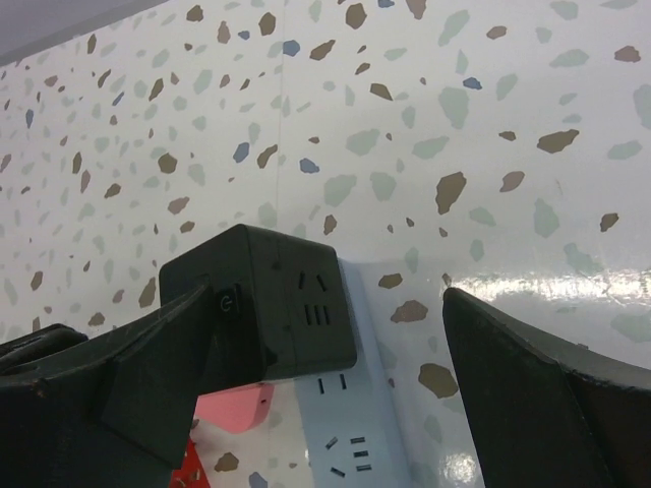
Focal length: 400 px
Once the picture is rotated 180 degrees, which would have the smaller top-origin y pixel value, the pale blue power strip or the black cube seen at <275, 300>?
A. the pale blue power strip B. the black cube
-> A. the pale blue power strip
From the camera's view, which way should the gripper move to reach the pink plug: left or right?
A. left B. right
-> A. left
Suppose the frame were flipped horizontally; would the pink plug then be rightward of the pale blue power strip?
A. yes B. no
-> A. yes
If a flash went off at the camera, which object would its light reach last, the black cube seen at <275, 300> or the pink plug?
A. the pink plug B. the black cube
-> A. the pink plug
